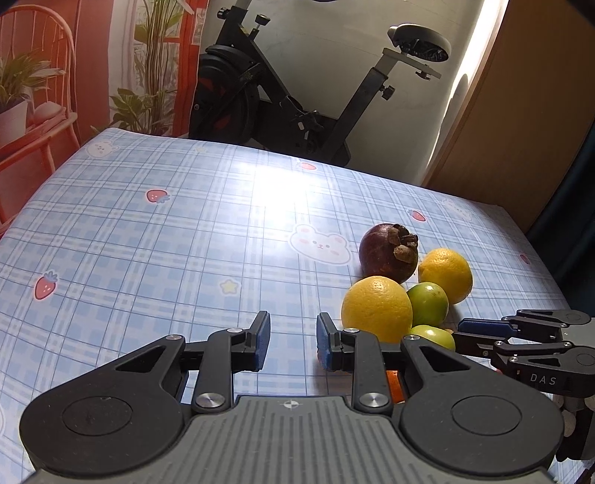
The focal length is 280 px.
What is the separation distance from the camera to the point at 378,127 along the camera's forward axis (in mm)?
1156

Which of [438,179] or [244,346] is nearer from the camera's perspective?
[244,346]

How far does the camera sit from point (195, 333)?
192 millimetres

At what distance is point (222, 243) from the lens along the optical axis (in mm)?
261

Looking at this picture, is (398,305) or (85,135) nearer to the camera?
(398,305)

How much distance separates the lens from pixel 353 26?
870 mm

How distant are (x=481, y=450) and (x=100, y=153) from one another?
0.471 m

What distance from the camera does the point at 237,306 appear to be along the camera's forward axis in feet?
0.714

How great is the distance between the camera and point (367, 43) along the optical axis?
90.6 centimetres

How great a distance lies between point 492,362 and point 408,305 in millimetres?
88

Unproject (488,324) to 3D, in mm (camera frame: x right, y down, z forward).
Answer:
(178, 65, 200)

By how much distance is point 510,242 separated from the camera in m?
0.423

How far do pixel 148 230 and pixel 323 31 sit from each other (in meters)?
1.198

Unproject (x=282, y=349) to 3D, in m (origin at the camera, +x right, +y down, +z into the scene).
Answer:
(-0.008, 0.073, 0.201)

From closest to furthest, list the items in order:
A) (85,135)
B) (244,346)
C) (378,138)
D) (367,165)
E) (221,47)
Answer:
(244,346) → (85,135) → (221,47) → (378,138) → (367,165)

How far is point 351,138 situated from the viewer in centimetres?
124.3

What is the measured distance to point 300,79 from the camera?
3.665 feet

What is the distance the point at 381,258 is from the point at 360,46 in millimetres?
1143

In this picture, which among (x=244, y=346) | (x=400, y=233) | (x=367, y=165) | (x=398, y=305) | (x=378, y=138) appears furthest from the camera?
(x=367, y=165)

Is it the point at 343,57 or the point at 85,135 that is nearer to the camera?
the point at 85,135

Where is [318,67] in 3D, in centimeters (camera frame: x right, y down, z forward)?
(12.0, -83.6, 105.7)

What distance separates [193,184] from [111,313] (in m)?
0.186

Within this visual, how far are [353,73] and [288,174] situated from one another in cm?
98.4
